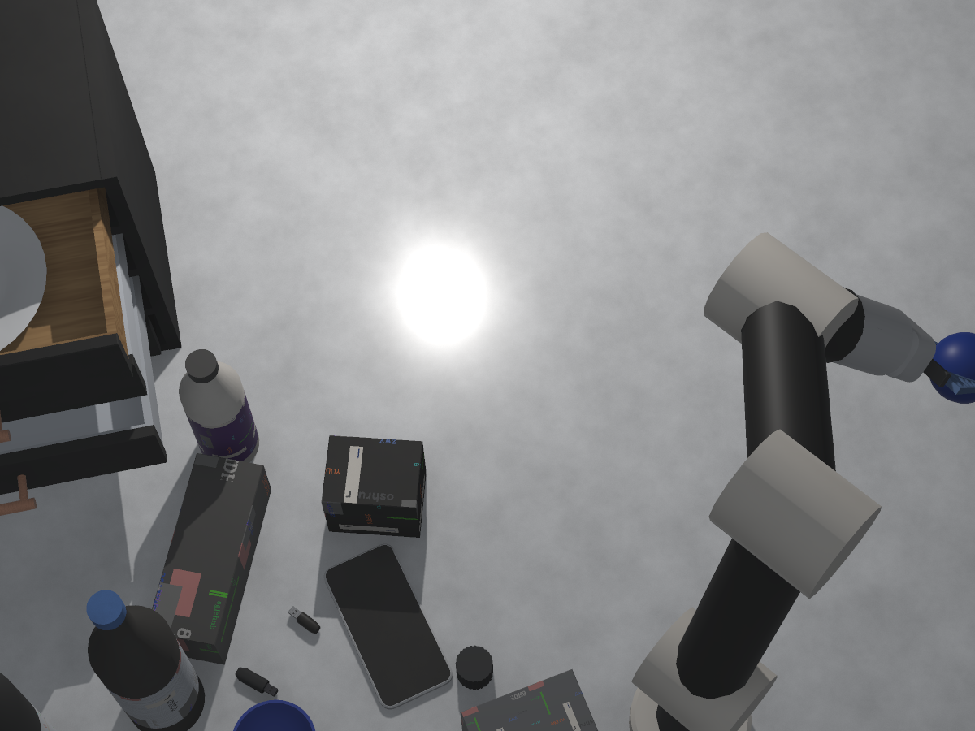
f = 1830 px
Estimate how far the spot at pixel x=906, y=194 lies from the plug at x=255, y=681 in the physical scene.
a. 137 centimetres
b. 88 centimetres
b. 88 centimetres
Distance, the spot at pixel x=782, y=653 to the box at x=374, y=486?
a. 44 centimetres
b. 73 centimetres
a. 44 centimetres
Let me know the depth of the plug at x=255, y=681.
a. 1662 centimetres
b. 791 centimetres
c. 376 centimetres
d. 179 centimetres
d. 179 centimetres
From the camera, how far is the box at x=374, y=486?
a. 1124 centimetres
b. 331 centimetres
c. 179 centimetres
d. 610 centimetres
c. 179 centimetres
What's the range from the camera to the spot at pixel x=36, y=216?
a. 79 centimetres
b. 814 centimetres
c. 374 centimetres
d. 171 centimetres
d. 171 centimetres
